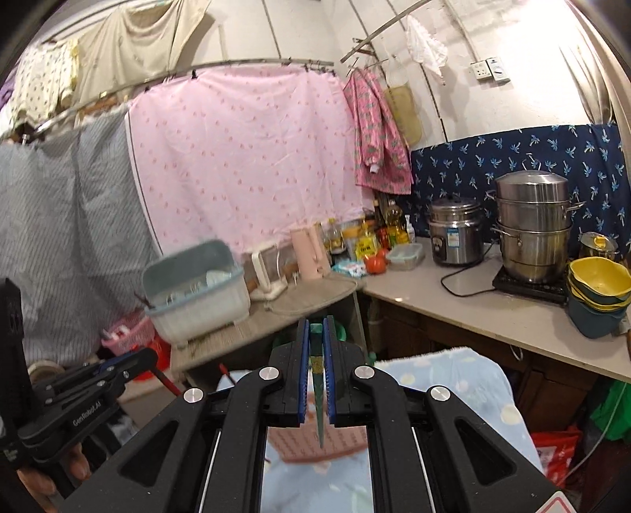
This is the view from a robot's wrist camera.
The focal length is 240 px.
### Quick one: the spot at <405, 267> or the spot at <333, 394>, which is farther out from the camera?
the spot at <405, 267>

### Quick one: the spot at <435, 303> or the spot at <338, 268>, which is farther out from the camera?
the spot at <338, 268>

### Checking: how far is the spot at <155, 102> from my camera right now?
29.1 inches

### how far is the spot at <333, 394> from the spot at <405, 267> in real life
40.2 inches

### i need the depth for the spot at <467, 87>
30.7 inches

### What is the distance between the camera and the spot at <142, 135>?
29.6 inches

